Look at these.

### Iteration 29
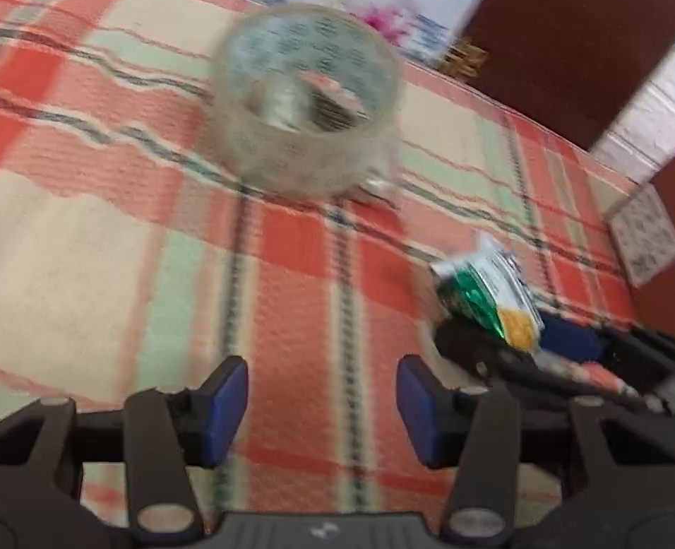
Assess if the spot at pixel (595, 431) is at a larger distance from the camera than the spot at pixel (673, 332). No.
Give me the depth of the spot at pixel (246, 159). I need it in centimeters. 22.9

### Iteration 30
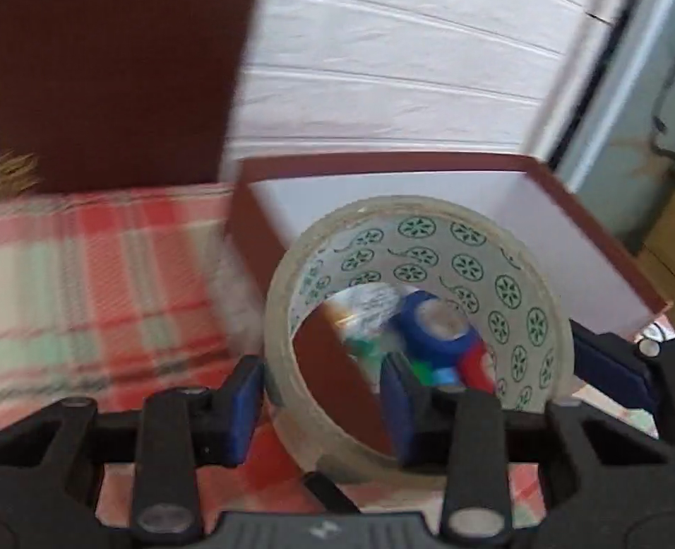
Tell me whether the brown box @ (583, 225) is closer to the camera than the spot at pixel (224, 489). No.
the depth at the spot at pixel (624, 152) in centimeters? 90.0
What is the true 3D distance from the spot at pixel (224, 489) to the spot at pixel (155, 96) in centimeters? 29.3
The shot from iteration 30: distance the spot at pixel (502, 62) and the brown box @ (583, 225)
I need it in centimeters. 29.2
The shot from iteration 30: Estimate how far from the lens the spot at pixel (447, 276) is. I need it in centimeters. 18.2

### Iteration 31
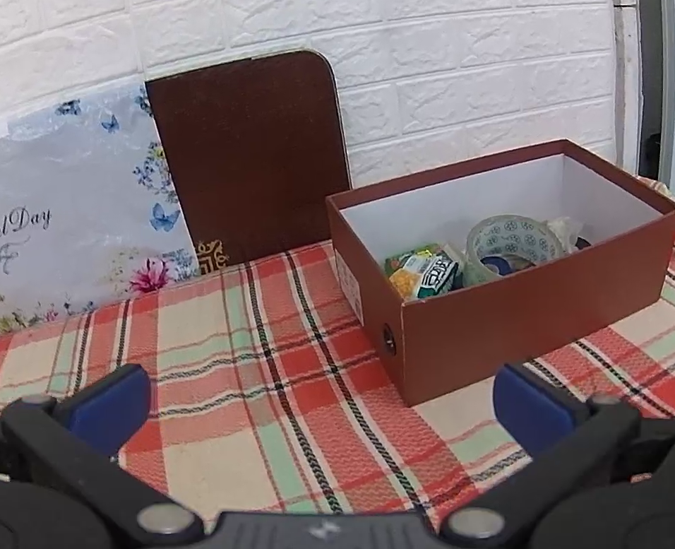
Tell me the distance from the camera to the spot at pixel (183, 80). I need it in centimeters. 54.0

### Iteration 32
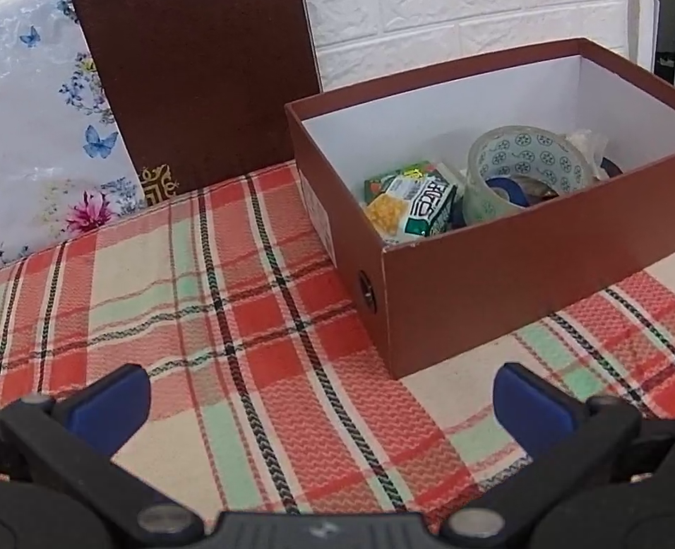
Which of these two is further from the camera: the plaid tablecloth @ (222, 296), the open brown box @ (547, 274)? plaid tablecloth

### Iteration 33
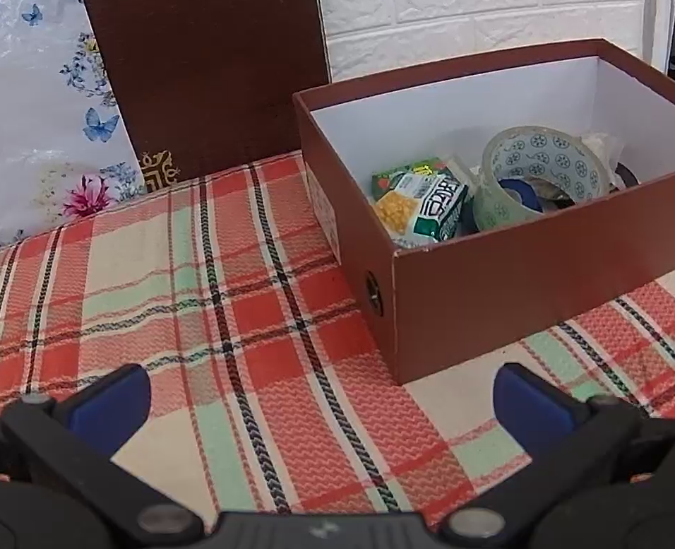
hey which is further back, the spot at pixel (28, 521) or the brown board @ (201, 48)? brown board @ (201, 48)
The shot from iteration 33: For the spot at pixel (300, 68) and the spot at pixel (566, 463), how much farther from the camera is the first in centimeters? 41.1
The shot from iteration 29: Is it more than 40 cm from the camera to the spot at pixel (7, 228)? No.
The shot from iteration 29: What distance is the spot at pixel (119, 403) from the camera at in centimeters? 15.3
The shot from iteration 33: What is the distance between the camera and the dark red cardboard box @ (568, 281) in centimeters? 28.7
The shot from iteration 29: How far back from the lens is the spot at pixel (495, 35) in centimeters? 41.4
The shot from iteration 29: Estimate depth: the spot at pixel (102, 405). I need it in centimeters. 15.0
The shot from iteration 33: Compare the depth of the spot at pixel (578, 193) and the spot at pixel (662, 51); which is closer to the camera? spot at pixel (578, 193)
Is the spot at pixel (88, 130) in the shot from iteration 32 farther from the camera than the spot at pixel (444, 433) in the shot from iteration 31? Yes.
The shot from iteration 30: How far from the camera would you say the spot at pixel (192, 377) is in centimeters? 30.6
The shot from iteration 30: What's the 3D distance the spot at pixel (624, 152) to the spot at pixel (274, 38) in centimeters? 77.8
